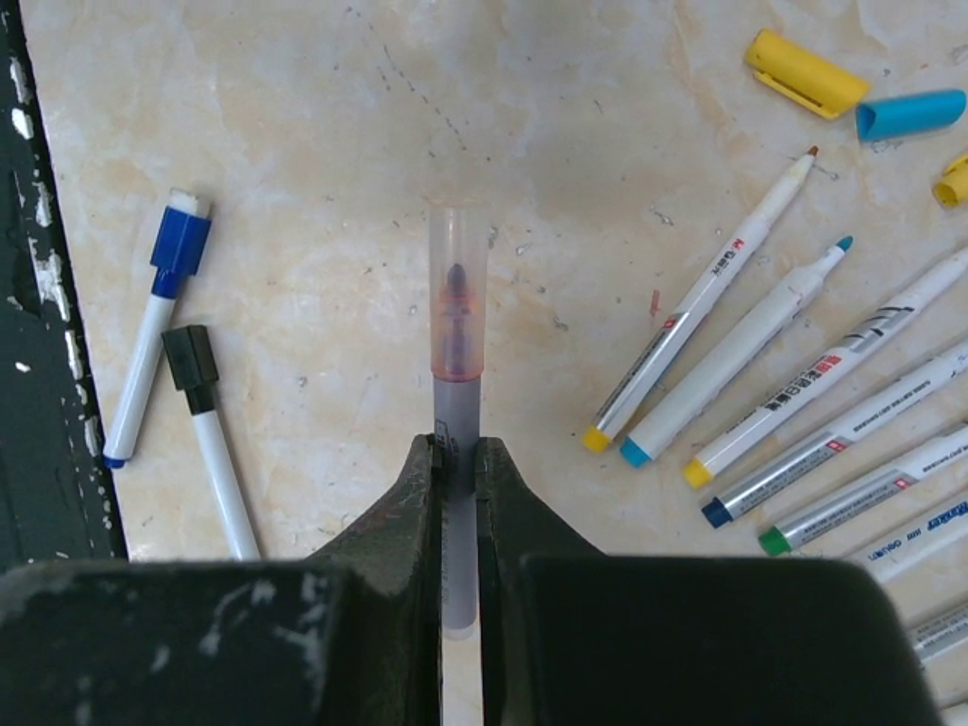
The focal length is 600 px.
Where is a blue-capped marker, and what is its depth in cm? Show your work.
Position in the image: (183, 233)
Opposite edges: (116, 467), (193, 195)
Span in pixels = sqrt((193 - 116)^2 + (467 - 195)^2) = 283 px
True span ≈ 11.0 cm
Depth = focal length * true span / span in pixels = 600 * 11.0 / 283 = 23.3 cm
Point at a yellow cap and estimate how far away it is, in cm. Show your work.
Position in the image: (808, 79)
Opposite edges: (748, 48), (855, 104)
Span in pixels = sqrt((855 - 748)^2 + (104 - 48)^2) = 121 px
True span ≈ 4.1 cm
Depth = focal length * true span / span in pixels = 600 * 4.1 / 121 = 20.3 cm
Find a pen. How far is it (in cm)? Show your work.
Position in the image: (744, 242)
Opposite edges: (588, 448), (815, 147)
Span in pixels = sqrt((815 - 588)^2 + (448 - 147)^2) = 377 px
True span ≈ 13.3 cm
Depth = focal length * true span / span in pixels = 600 * 13.3 / 377 = 21.2 cm
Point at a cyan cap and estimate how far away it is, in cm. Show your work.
Position in the image: (926, 112)
Opposite edges: (908, 95), (914, 133)
Span in pixels = sqrt((914 - 908)^2 + (133 - 95)^2) = 38 px
True span ≈ 1.3 cm
Depth = focal length * true span / span in pixels = 600 * 1.3 / 38 = 20.5 cm
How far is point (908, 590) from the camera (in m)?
0.22
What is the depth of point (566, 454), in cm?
22.6
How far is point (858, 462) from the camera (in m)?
0.22
